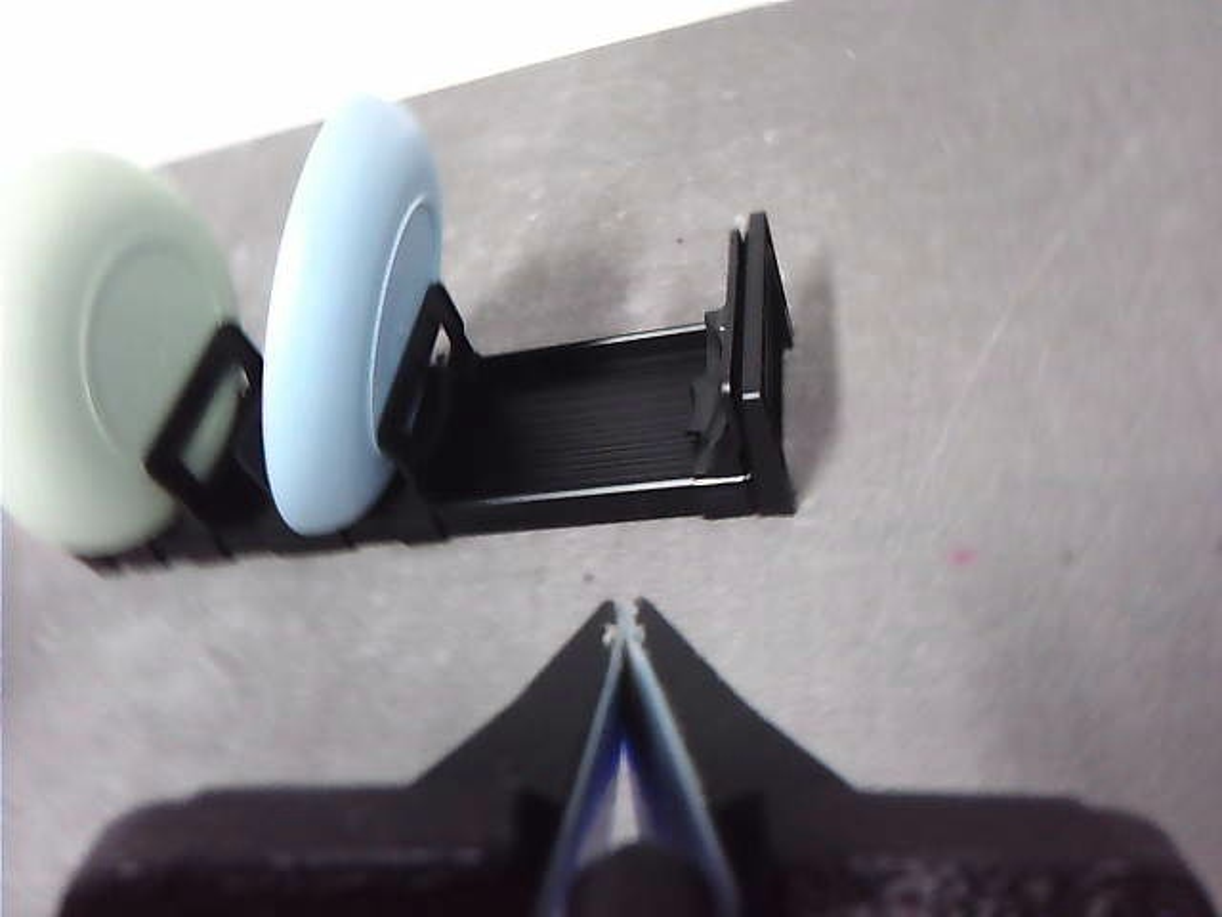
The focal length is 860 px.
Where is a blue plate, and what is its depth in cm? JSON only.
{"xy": [358, 262], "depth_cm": 31.9}
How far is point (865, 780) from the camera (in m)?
0.303
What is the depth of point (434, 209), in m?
0.404
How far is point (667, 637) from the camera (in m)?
0.114
